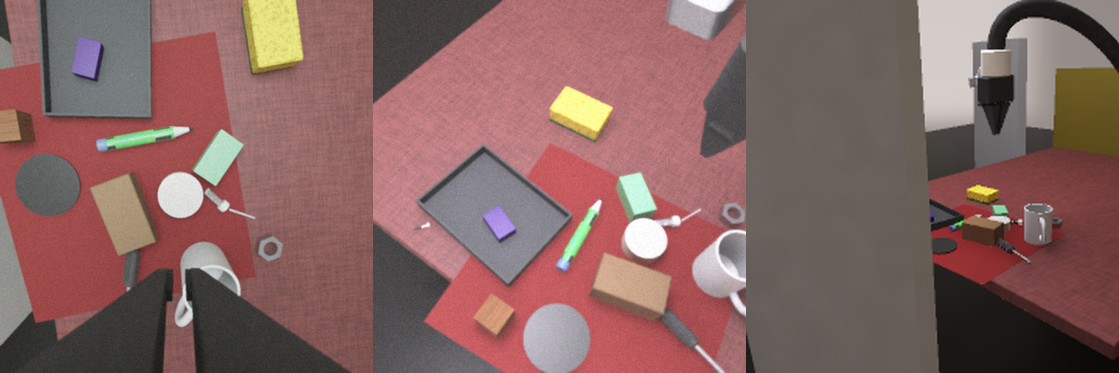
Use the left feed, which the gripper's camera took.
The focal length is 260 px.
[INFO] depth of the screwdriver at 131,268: 14.1 inches
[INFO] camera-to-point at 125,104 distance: 13.8 inches
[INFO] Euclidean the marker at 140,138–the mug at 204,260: 6.9 inches
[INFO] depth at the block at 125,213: 12.7 inches
